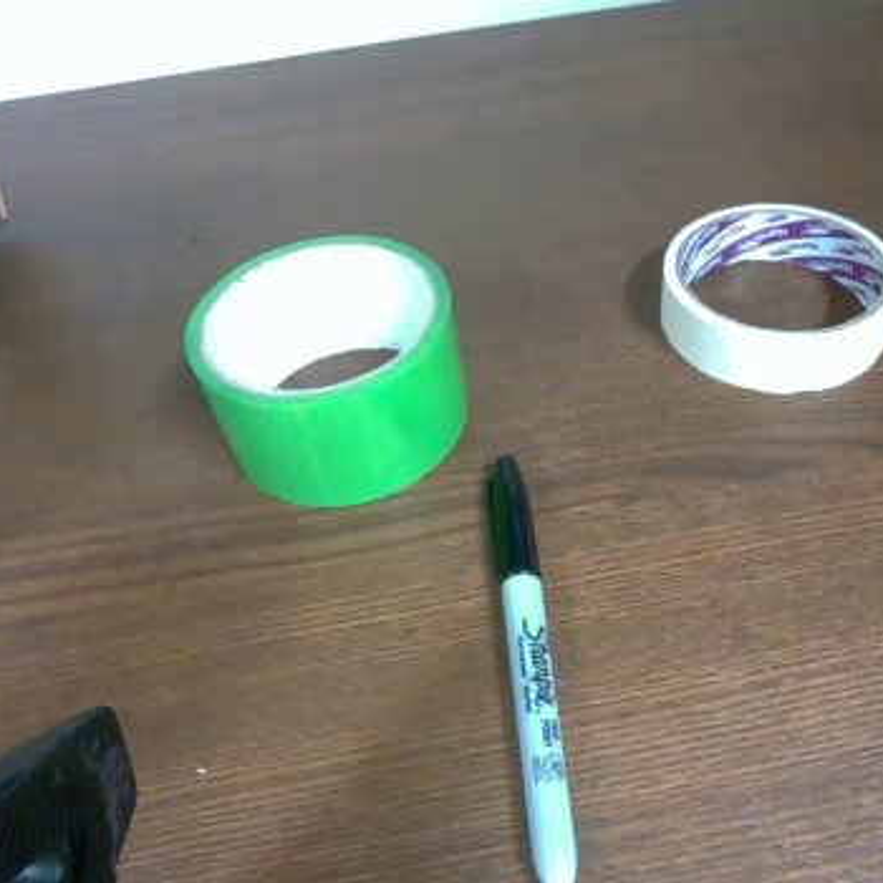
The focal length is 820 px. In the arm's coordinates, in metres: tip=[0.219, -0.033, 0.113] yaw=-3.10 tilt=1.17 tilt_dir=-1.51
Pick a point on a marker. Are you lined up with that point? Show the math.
Marker: pixel (528, 657)
Where the gripper would land if lowered straight down: below the image
Error right in the image ≈ -0.010 m
Error up in the image ≈ 0.074 m
Image right, in the arm's axes = (cos(yaw), sin(yaw)) = (cos(-3.10), sin(-3.10)) = (-0.999, -0.042)
Image up, in the arm's axes = (-sin(yaw), cos(yaw)) = (0.042, -0.999)
Move = error right * image right + error up * image up = -0.010 * (-0.999, -0.042) + 0.074 * (0.042, -0.999) = (0.013, -0.074) m
New position = tip + move = (0.219, -0.033) + (0.013, -0.074) = (0.232, -0.107) m
Distance to move = sqrt(0.013^2 + (-0.074)^2) = 0.075 m
Lined up (within 0.02 m)? 0.075 >= 0.02, so no
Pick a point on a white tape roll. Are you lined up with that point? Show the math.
White tape roll: pixel (780, 341)
Where the gripper would land if lowered straight down: below the image
Error right in the image ≈ 0.082 m
Error up in the image ≈ 0.191 m
Image right, in the arm's axes = (cos(yaw), sin(yaw)) = (cos(-3.10), sin(-3.10)) = (-0.999, -0.042)
Image up, in the arm's axes = (-sin(yaw), cos(yaw)) = (0.042, -0.999)
Move = error right * image right + error up * image up = 0.082 * (-0.999, -0.042) + 0.191 * (0.042, -0.999) = (-0.074, -0.194) m
New position = tip + move = (0.219, -0.033) + (-0.074, -0.194) = (0.145, -0.227) m
Distance to move = sqrt((-0.074)^2 + (-0.194)^2) = 0.208 m
Lined up (within 0.02 m)? 0.208 >= 0.02, so no
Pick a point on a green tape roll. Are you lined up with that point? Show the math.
Green tape roll: pixel (339, 417)
Where the gripper would land if lowered straight down: below the image
Error right in the image ≈ -0.066 m
Error up in the image ≈ 0.141 m
Image right, in the arm's axes = (cos(yaw), sin(yaw)) = (cos(-3.10), sin(-3.10)) = (-0.999, -0.042)
Image up, in the arm's axes = (-sin(yaw), cos(yaw)) = (0.042, -0.999)
Move = error right * image right + error up * image up = -0.066 * (-0.999, -0.042) + 0.141 * (0.042, -0.999) = (0.072, -0.138) m
New position = tip + move = (0.219, -0.033) + (0.072, -0.138) = (0.291, -0.171) m
Distance to move = sqrt(0.072^2 + (-0.138)^2) = 0.156 m
Lined up (within 0.02 m)? 0.156 >= 0.02, so no
